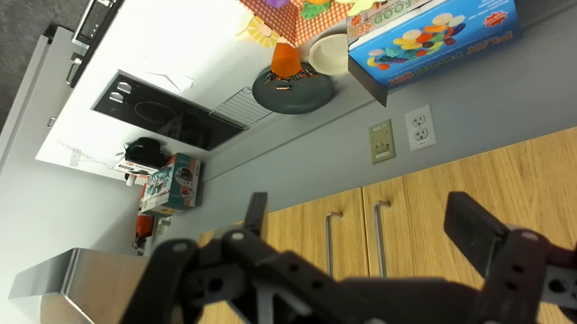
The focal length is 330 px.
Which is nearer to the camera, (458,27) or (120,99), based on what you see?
(458,27)

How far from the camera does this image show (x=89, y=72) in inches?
40.74

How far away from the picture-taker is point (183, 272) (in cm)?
9.7

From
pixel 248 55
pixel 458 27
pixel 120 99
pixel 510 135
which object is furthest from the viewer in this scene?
pixel 120 99

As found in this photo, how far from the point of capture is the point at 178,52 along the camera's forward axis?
3.100ft

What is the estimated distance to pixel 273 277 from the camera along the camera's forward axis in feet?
0.29

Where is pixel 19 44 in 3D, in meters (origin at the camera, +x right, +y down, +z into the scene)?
(-1.697, -0.740, 2.075)

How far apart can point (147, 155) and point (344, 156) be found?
0.97m

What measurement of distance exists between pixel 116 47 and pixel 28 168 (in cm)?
115.7

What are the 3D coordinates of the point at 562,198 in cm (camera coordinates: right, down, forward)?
(24.7, 3.3, 30.0)

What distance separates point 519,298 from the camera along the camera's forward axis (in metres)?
0.08

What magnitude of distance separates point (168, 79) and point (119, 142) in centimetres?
59.0

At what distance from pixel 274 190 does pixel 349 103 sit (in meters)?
0.41

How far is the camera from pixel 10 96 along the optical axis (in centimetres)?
211.2

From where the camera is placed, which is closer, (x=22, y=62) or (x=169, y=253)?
(x=169, y=253)

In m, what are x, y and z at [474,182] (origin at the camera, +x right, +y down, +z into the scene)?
(0.201, 0.021, 0.358)

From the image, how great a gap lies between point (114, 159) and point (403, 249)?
1629 millimetres

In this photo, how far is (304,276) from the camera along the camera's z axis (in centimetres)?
8.8

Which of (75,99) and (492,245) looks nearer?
(492,245)

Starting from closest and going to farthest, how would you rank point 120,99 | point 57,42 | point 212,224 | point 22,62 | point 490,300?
1. point 490,300
2. point 120,99
3. point 212,224
4. point 57,42
5. point 22,62

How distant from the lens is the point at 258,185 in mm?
1292

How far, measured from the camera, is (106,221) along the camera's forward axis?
183.0 centimetres

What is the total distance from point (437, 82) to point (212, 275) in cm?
85.5
